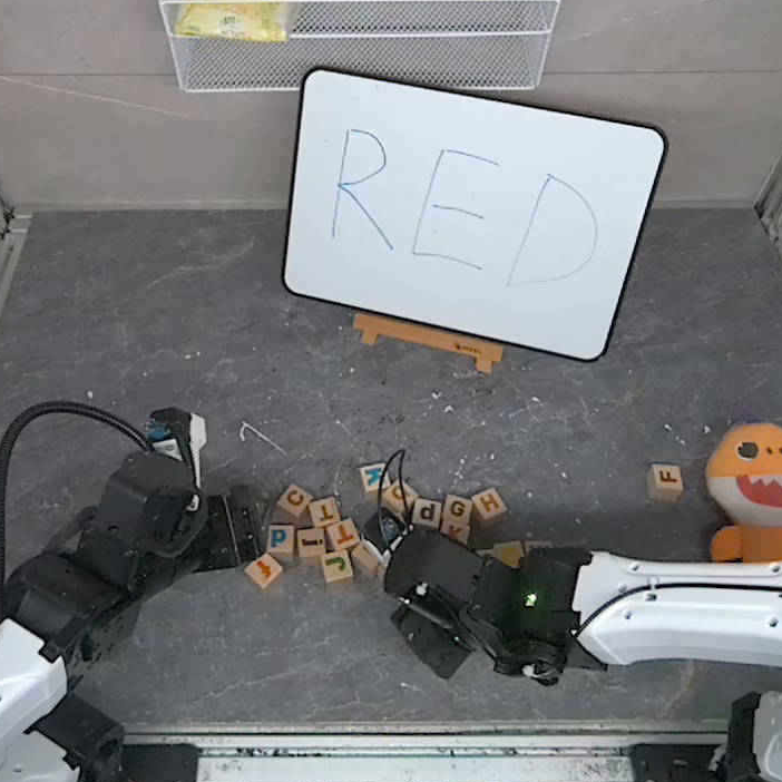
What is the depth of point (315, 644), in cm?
84.2
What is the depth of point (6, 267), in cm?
119.4
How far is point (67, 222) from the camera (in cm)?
122.4
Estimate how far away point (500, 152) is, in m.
0.91
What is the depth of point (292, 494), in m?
0.92
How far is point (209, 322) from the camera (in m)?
1.10
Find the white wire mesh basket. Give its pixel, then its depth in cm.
(251, 13), 88.8 cm
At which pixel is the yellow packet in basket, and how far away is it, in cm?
(234, 1), 88.8 cm
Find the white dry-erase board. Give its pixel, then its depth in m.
(418, 204), 0.981 m
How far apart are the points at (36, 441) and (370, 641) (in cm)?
46.8
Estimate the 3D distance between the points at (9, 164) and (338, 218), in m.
0.53
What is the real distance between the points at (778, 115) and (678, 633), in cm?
86.4
